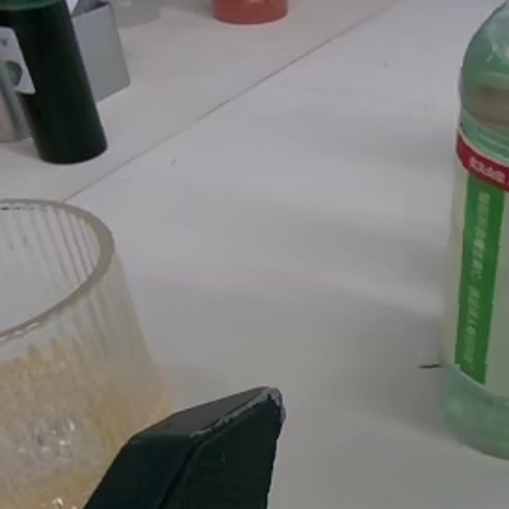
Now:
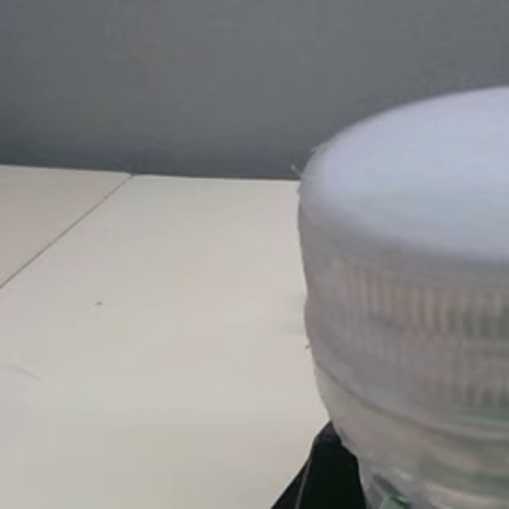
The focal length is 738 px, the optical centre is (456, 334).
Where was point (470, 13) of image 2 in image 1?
out of view
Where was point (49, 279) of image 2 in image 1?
[354, 47]
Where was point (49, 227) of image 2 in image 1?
[357, 14]
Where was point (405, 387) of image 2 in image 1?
out of view
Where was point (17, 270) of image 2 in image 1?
[332, 39]
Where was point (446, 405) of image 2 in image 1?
out of view
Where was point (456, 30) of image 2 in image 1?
out of view
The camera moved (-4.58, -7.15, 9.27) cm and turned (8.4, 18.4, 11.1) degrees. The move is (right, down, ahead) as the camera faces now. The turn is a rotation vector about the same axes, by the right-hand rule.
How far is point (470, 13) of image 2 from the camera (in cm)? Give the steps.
Match in image 1: out of view, so can't triangulate
Depth by eye ≈ 59.2 cm
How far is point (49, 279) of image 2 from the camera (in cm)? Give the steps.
Match in image 1: (354, 47)
Lens distortion: small
Without the rotation = (354, 47) rotated by (-8.4, -18.4, -11.1) degrees = (55, 191)
Parallax in y = 191 - 279 = -88 px
Pixels from centre = 191 - 334 = -143 px
Depth = (focal length · move down - pixels from centre · move ahead) / parallax = (738 · (-7.15) - (-143) · 9.27) / (-88) = (-5276.7 - (-1325.61)) / (-88) = -3951.09 / (-88) = 44.9 cm
